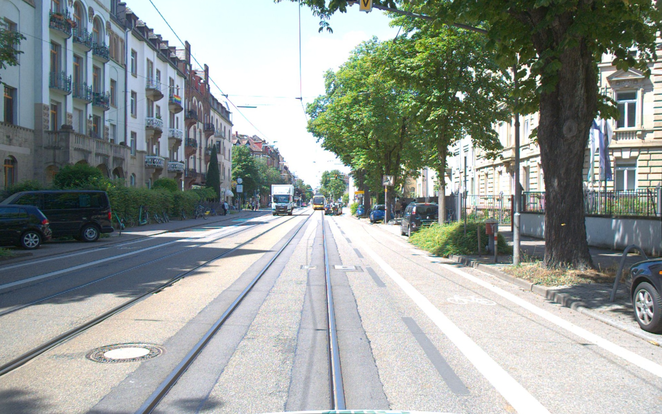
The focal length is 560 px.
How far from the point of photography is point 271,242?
21388 millimetres

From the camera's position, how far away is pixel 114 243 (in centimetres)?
2234

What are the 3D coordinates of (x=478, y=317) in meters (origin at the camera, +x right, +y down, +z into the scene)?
(2.02, 1.54, 7.94)

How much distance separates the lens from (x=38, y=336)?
21.4 ft

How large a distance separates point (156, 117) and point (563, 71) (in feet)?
157

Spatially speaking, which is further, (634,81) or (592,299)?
(634,81)

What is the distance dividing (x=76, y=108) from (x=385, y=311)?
35.5m

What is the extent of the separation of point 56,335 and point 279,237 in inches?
723

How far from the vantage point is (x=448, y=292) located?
10.2m

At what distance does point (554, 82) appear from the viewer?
1123cm

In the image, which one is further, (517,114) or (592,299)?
(517,114)

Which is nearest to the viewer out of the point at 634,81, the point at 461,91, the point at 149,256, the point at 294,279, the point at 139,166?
the point at 294,279

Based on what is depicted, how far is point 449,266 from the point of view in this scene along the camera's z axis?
1486 centimetres

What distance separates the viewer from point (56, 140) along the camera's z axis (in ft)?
109

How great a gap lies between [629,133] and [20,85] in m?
35.3

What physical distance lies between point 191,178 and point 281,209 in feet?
40.4

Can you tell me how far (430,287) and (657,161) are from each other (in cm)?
2748

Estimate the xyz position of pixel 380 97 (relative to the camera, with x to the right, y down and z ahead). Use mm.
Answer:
(2990, -6949, 38101)

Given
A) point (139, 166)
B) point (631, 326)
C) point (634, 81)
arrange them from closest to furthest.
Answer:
point (631, 326)
point (634, 81)
point (139, 166)

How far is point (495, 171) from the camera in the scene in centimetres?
4780

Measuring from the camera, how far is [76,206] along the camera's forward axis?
21586mm

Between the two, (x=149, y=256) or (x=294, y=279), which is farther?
(x=149, y=256)

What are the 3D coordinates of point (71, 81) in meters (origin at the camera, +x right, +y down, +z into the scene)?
(-17.46, -7.66, 36.69)
